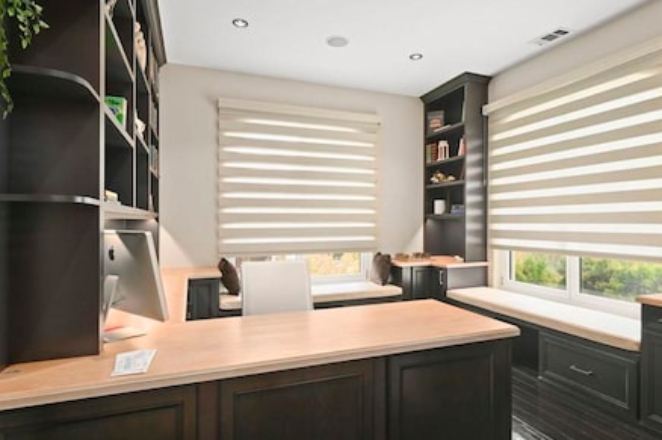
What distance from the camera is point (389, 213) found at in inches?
197

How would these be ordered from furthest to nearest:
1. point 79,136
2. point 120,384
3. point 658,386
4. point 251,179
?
point 251,179
point 658,386
point 79,136
point 120,384

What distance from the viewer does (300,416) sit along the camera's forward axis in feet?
4.79

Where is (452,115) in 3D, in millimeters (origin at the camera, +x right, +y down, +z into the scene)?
(1503, -1277, 5070)

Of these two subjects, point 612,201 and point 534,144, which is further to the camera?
point 534,144

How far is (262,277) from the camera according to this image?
8.74 ft

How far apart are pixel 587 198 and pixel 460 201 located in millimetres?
1618

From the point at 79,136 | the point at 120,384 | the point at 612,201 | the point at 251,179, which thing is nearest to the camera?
the point at 120,384

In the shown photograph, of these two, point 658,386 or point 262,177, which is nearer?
point 658,386

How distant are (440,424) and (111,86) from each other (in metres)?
2.40

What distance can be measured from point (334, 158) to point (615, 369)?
3.28 metres

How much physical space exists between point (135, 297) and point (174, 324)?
0.87ft

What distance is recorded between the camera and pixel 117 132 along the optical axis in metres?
2.04

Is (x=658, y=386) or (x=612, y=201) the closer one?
(x=658, y=386)

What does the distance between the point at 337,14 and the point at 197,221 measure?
241 cm

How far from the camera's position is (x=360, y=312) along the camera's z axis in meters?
2.12

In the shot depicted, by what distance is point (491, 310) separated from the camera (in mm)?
3673

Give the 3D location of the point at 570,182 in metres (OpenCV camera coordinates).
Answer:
(2.08, -0.32, 3.52)

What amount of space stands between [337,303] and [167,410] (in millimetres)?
2937

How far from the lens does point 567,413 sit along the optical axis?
2761mm

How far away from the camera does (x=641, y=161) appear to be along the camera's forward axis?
9.76 feet

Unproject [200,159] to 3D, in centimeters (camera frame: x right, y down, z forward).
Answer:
(-135, -62, 430)

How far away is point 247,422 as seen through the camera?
1382 mm
